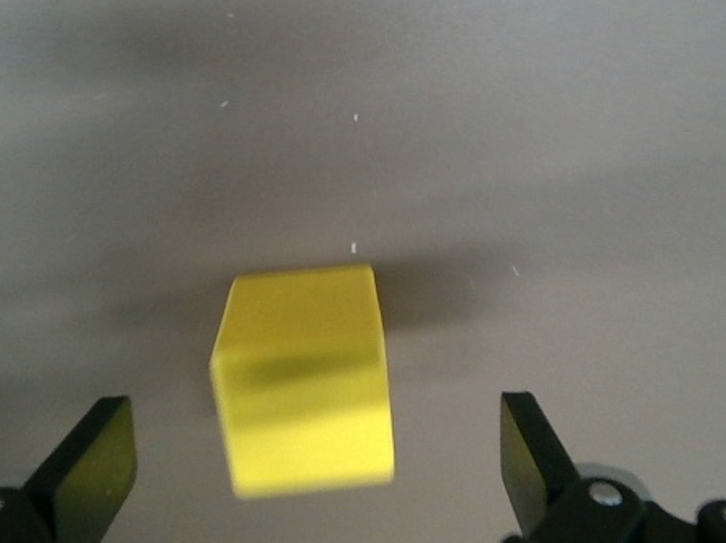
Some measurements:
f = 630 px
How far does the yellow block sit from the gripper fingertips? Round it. roughly 0.02 meters
